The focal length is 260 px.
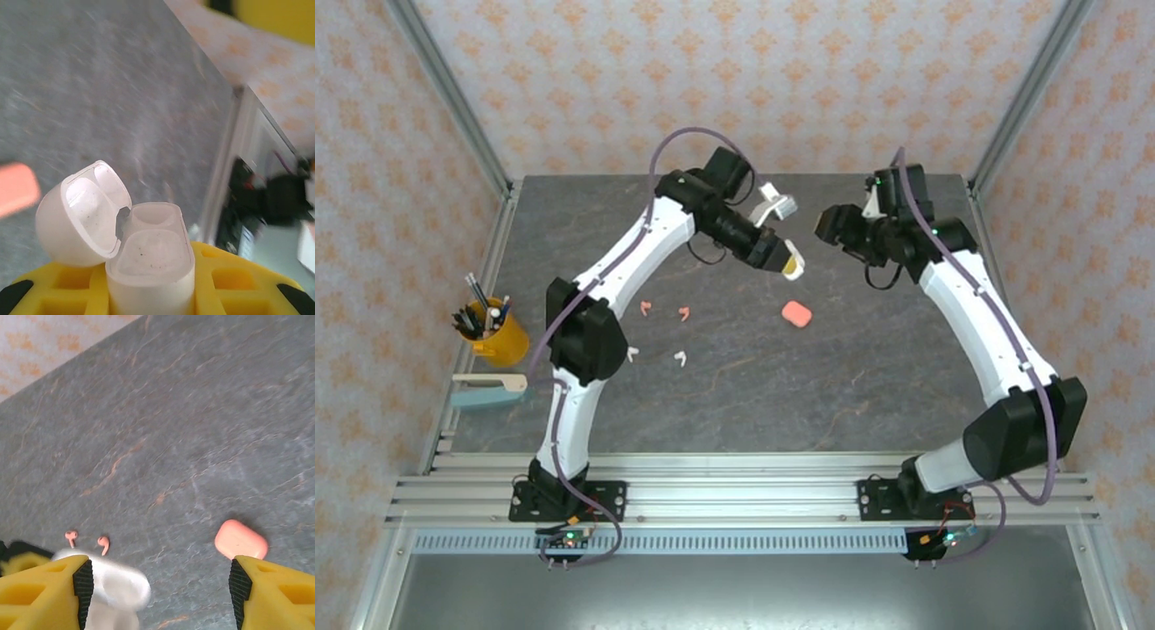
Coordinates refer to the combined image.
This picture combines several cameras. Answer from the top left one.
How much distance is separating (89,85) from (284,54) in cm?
44.6

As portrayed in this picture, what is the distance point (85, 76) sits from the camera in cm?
34.1

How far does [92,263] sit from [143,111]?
35.4 centimetres

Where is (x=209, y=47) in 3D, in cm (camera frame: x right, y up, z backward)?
(12.2, 25.7, -60.5)

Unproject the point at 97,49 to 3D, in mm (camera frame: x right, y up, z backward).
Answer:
(-84, 154, -364)

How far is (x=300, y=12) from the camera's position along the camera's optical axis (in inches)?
2.08

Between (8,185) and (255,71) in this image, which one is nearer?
(8,185)

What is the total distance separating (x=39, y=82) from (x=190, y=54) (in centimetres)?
31.8

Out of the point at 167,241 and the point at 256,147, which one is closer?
the point at 167,241

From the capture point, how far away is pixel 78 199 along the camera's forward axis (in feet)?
0.222

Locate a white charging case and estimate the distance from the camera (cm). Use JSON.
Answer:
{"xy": [149, 259], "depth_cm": 6.2}

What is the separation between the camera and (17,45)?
0.288 metres

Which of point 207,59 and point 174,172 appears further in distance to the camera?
point 207,59

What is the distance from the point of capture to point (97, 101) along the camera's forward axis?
0.348 metres

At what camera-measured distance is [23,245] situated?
0.840 ft

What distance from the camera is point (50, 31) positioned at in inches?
12.56

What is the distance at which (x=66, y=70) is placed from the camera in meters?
0.324

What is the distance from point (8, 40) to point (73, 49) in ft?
0.256
